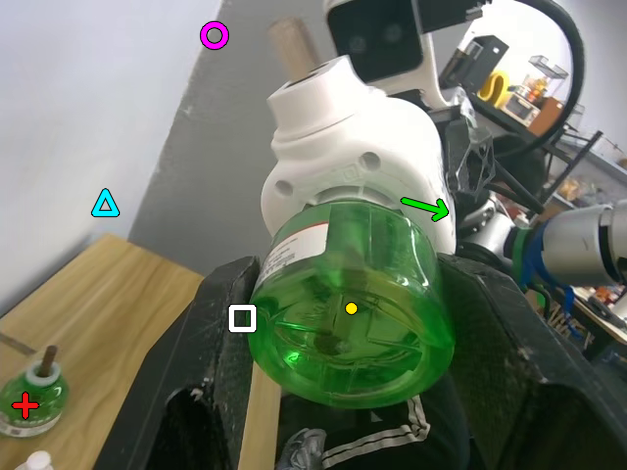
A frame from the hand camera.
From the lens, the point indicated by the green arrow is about 0.110 metres away.
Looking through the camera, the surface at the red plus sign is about 0.278 metres away.
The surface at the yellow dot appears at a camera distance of 0.079 metres.
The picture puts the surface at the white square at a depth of 0.080 metres.
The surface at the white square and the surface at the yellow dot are 0.022 metres apart.
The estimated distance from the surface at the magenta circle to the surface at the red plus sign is 0.523 metres.
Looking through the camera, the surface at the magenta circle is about 0.584 metres away.
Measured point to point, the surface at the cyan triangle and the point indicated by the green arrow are 0.512 metres apart.
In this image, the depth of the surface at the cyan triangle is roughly 0.516 metres.
